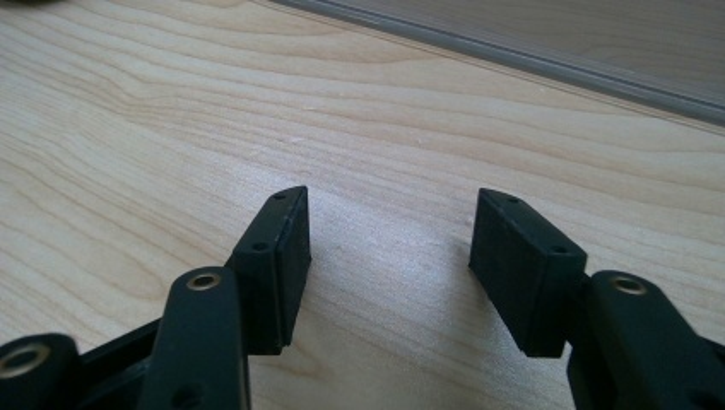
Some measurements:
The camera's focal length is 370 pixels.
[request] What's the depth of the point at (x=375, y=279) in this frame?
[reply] 0.109 m.
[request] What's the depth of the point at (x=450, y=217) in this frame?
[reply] 0.119 m.
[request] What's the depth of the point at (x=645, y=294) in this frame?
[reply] 0.062 m.
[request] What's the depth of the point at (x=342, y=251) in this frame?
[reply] 0.113 m.
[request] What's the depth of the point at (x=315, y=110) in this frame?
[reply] 0.140 m.
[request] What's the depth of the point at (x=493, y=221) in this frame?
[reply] 0.086 m.
